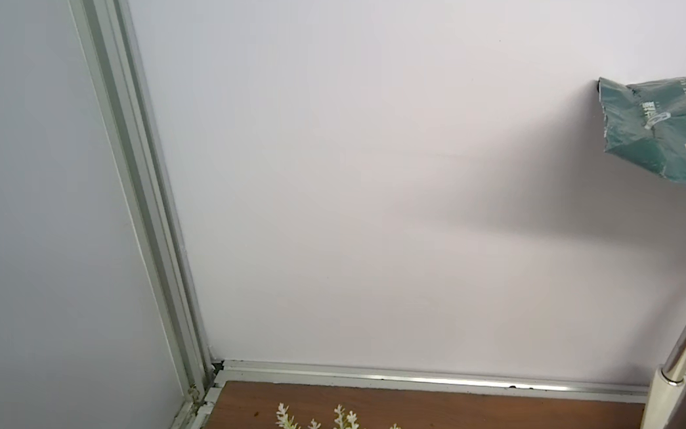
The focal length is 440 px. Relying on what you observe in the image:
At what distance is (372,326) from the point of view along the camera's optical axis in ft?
1.826

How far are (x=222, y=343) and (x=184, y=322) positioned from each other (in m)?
0.072

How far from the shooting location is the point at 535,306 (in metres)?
0.493

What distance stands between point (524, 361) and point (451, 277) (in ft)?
0.514

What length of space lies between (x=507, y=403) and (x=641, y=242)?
245 millimetres

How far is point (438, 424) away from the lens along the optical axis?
50.2cm

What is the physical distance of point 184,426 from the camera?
1.832ft

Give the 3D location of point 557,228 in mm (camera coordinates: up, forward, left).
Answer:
(-14, 444, -233)

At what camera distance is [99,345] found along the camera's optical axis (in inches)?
17.97

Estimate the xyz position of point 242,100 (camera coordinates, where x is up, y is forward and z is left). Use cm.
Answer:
(10.0, 46.5, 8.9)

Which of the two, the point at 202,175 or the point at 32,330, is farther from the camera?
the point at 202,175

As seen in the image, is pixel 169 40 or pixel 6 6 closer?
pixel 6 6

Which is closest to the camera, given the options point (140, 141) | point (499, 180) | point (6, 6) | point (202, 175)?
point (6, 6)

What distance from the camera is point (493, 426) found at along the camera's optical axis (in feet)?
1.606

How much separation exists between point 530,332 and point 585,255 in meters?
0.121

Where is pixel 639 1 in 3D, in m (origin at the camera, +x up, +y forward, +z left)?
(0.169, 0.340, -0.249)

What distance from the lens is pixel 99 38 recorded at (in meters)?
0.435

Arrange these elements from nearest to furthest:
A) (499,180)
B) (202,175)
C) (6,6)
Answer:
(6,6)
(499,180)
(202,175)

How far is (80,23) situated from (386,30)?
243 mm

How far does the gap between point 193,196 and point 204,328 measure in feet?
0.554

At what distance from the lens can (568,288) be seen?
1.548ft

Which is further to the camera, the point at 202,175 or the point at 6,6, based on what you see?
the point at 202,175

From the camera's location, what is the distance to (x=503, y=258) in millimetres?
475
